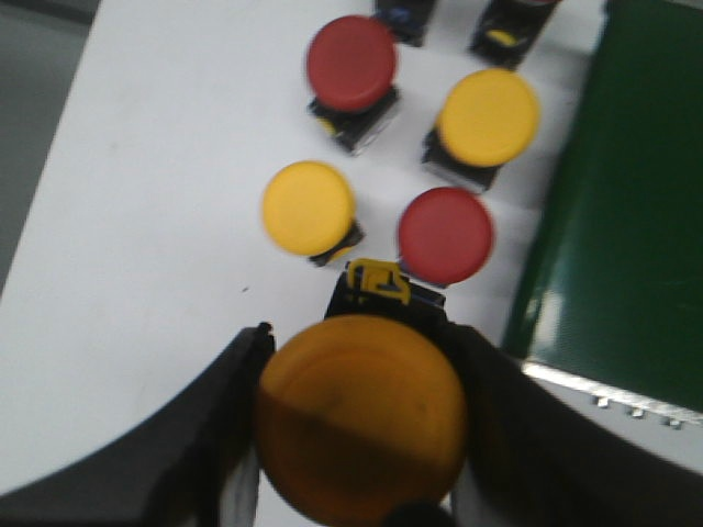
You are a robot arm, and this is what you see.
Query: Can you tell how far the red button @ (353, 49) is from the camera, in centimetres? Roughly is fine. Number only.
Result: 22
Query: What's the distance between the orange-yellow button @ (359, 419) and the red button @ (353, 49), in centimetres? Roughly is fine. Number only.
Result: 17
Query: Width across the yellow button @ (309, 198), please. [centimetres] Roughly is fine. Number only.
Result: 4
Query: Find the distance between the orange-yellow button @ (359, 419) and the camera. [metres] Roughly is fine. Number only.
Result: 0.09
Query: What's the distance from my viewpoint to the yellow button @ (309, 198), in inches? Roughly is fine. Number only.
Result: 9
